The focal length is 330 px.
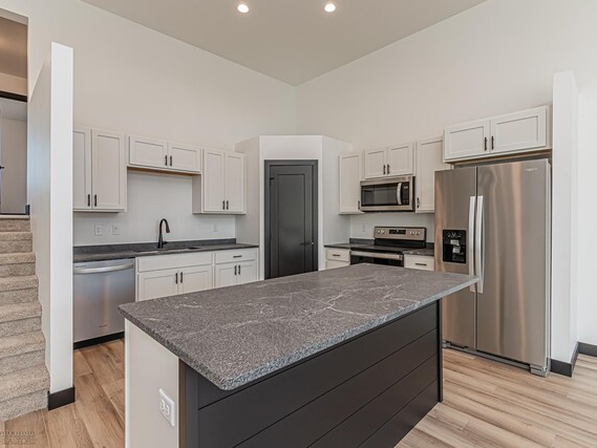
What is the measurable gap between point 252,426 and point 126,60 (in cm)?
441

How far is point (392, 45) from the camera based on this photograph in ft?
14.7

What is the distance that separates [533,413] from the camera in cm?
211

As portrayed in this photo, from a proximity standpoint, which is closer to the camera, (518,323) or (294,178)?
(518,323)

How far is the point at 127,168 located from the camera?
391cm

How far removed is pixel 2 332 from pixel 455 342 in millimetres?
3765

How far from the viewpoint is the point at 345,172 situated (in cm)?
470

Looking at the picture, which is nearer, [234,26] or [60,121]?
[60,121]

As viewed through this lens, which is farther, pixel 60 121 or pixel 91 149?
pixel 91 149

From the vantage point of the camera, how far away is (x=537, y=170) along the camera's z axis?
2.63m

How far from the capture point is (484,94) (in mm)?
3620

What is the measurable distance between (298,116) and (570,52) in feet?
12.7

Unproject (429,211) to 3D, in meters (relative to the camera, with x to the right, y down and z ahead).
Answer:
(1.52, -0.15, 3.78)

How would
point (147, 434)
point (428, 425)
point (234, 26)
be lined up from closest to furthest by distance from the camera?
point (147, 434) → point (428, 425) → point (234, 26)

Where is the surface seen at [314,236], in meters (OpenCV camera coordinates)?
(0.22, 0.17, 4.52)

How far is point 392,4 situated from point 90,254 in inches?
168

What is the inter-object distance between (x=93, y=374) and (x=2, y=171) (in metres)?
4.85

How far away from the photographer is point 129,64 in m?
4.11

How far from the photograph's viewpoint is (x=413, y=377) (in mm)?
1997

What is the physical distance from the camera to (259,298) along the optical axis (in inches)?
63.1

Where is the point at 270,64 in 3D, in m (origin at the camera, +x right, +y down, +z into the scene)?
(-0.43, -2.47, 5.14)

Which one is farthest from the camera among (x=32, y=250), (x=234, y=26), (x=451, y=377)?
(x=234, y=26)

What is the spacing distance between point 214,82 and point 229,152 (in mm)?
1152
